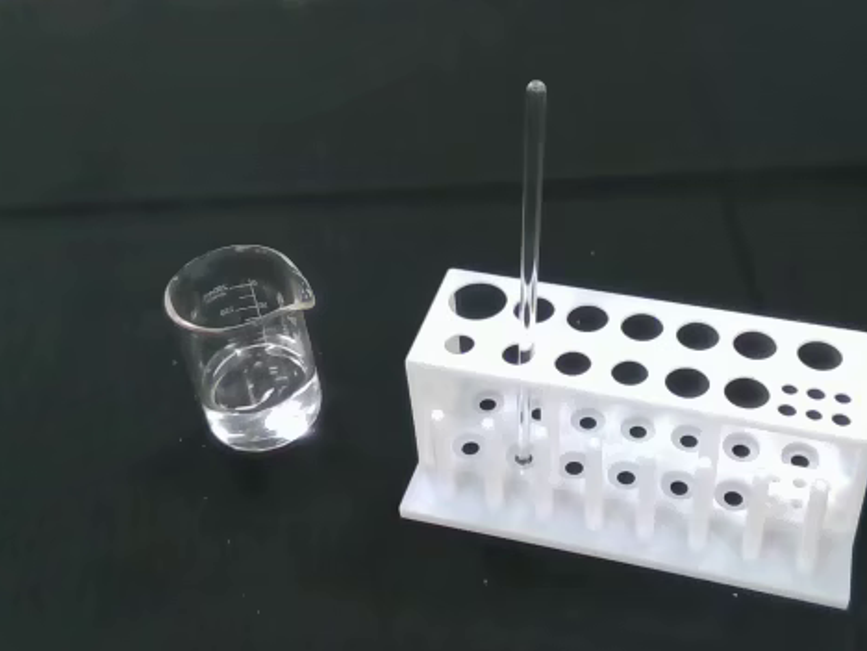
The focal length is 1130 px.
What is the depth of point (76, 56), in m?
0.96
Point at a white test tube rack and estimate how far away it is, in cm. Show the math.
Pixel: (656, 427)
Opposite edges: (614, 559), (659, 301)
Apparent span = sqrt((659 - 614)^2 + (559 - 301)^2) = 262 px
Physical span ≈ 13.2 cm
Distance from the camera = focal length * physical span / apparent span = 1130 * 13.2 / 262 = 56.9 cm
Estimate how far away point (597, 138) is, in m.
0.85
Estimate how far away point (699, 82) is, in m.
0.91
